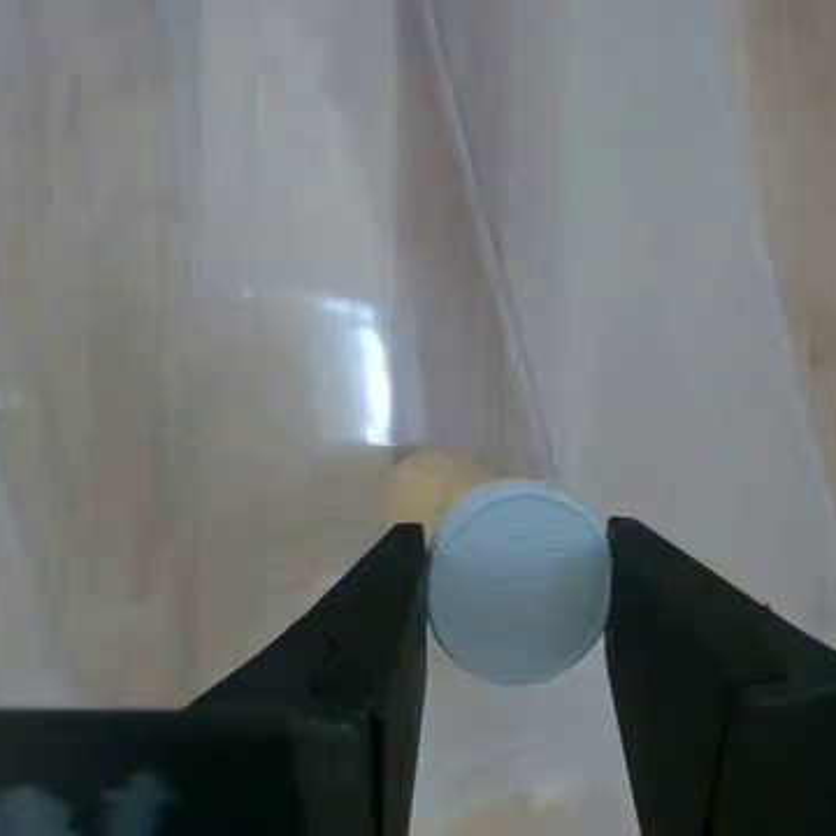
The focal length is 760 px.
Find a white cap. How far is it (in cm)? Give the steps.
Location: (519, 570)
Opposite edges: (511, 684), (527, 483)
Apparent size = sqrt((527 - 511)^2 + (684 - 483)^2) = 202 px
Real size ≈ 2.6 cm
Depth = focal length * real size / apparent size = 760 * 2.6 / 202 = 9.8 cm
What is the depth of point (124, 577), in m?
0.163
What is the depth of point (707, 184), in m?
0.193
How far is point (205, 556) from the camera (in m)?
0.167
